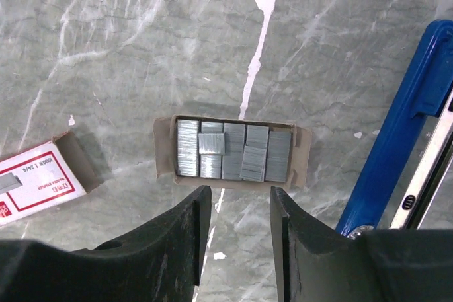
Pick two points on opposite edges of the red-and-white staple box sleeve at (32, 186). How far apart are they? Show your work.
True span ≈ 3.7 cm
Edges: (19, 153), (42, 210)
Apparent span = √((42 - 19)² + (210 - 153)²) = 61 px
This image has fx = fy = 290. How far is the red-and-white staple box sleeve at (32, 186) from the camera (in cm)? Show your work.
Distance = focal length × true span / apparent span = 290 × 3.7 / 61 = 17.6 cm
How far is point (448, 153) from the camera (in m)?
0.142
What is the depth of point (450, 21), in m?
0.143
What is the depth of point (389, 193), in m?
0.168
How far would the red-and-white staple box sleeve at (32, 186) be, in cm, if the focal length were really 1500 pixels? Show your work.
Distance = focal length × true span / apparent span = 1500 × 3.7 / 61 = 91.0 cm
